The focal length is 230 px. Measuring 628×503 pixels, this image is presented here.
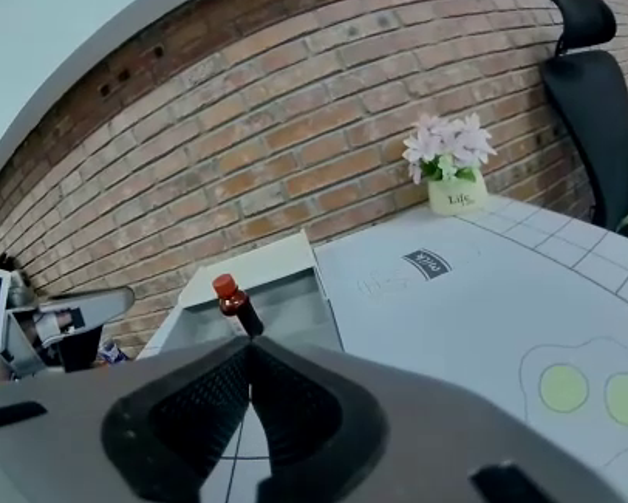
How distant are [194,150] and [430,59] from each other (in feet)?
2.084

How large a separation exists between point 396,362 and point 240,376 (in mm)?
199

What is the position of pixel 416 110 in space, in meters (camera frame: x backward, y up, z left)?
(-0.508, 0.324, -0.263)

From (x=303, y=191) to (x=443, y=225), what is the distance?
1.015 feet

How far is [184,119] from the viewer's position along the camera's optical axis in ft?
1.494

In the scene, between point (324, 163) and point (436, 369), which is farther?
point (324, 163)

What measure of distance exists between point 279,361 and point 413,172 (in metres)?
0.500

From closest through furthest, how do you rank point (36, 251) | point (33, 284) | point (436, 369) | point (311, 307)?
point (436, 369)
point (311, 307)
point (36, 251)
point (33, 284)

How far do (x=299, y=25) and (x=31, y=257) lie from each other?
1294mm

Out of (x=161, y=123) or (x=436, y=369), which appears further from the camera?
(x=161, y=123)

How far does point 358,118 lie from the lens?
0.504 meters

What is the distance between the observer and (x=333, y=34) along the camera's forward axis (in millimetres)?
425

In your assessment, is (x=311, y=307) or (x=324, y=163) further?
(x=324, y=163)

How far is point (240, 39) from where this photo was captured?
40.2 cm

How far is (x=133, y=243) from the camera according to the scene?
555 millimetres

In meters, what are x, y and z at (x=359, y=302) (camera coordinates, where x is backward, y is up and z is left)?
(-0.355, -0.075, -0.068)

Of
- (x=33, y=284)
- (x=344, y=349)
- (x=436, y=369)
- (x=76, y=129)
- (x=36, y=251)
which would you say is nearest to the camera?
(x=436, y=369)

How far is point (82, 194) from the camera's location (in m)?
0.478

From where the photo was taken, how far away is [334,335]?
0.262 meters

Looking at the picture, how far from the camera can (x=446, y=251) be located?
15.24 inches

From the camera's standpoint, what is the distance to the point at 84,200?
486 mm

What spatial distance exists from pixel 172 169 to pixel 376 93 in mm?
536

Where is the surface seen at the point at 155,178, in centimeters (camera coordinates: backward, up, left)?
(-49.6, 18.9, 40.8)
